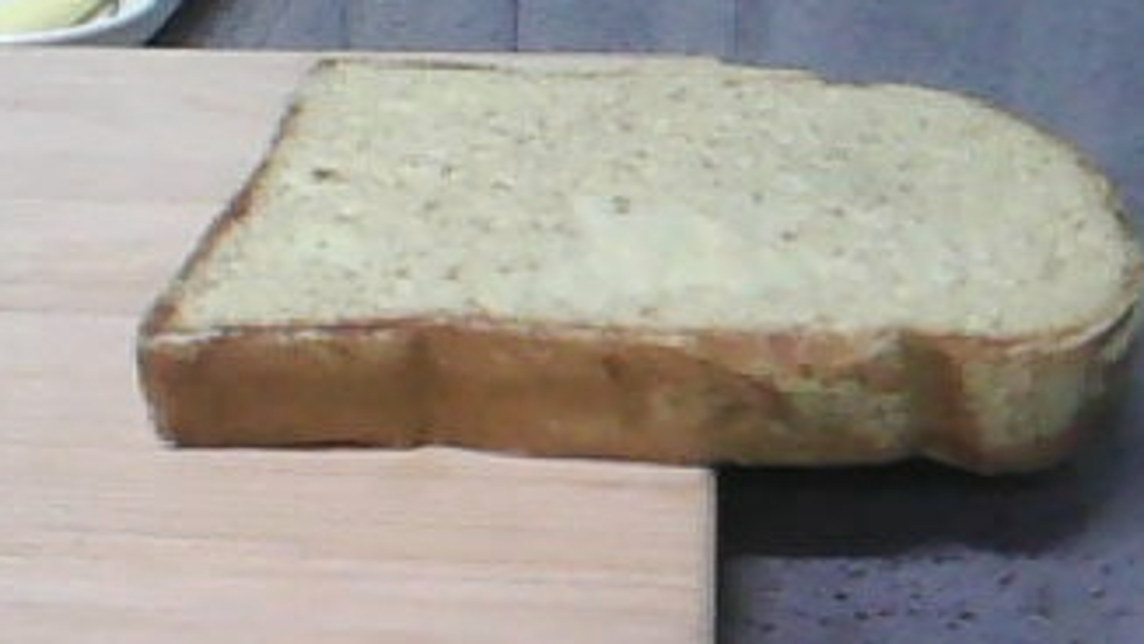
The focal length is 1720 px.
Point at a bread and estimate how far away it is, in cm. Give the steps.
Position in the image: (645, 260)
Edges: (200, 244), (1141, 276)
Apparent span = √((1141 − 200)² + (276 − 244)²) = 942 px
True span ≈ 14.0 cm
Distance from the camera = focal length × true span ÷ apparent span = 1720 × 14.0 ÷ 942 = 25.6 cm
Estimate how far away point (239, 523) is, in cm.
23.2
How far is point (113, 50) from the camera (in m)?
0.39
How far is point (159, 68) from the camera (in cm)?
38.2
